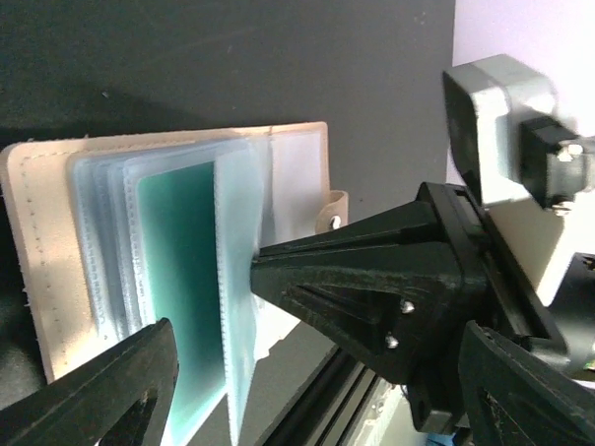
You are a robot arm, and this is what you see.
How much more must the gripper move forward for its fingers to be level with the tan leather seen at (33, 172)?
0.008m along the approach axis.
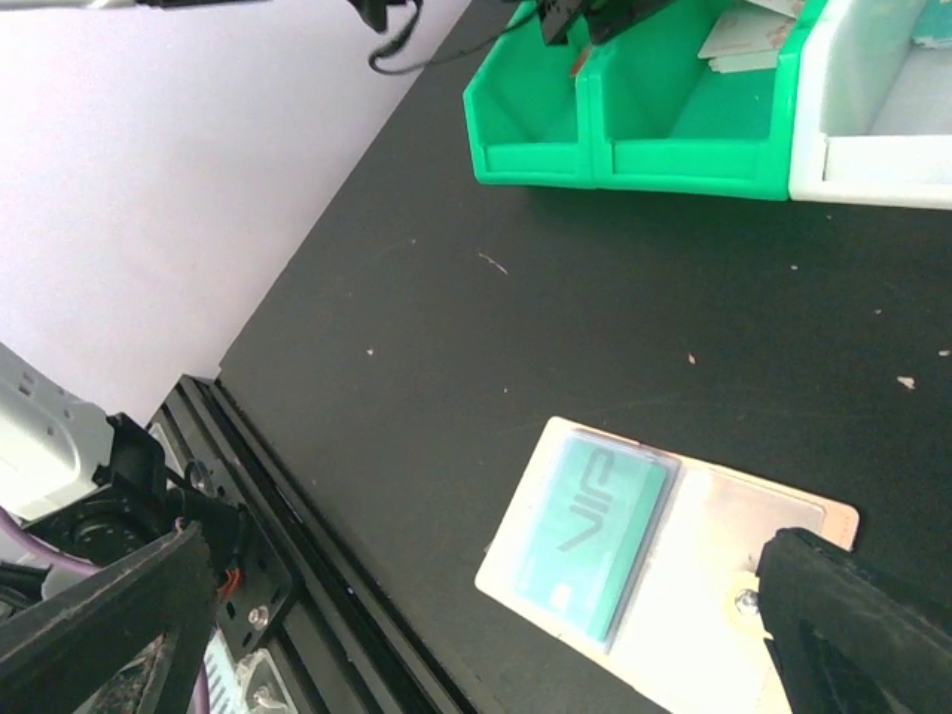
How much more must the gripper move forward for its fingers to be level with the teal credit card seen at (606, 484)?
0.167m along the approach axis.
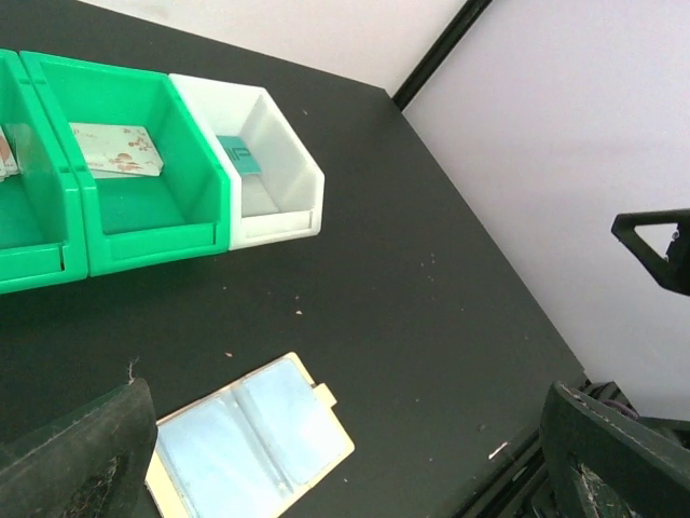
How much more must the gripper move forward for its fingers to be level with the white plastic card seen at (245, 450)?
0.154m along the approach axis.
